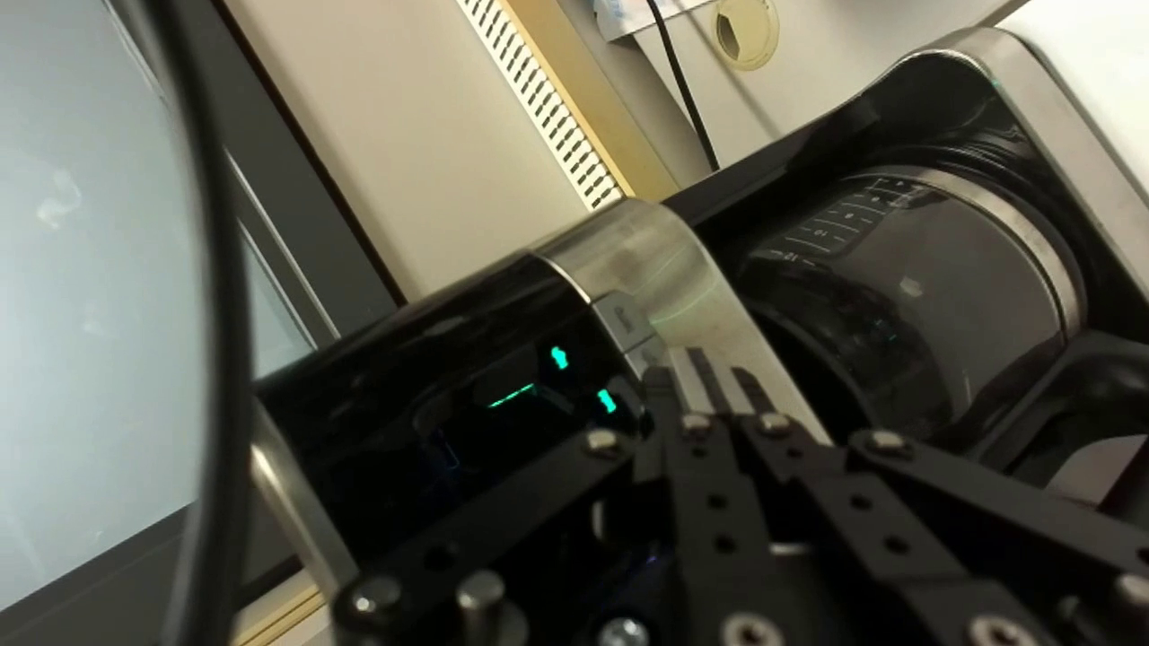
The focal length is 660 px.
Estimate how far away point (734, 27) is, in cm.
60.1
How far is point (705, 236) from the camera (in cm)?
29.5
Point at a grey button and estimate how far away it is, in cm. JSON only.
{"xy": [616, 308], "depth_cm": 18.4}
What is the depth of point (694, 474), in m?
0.106
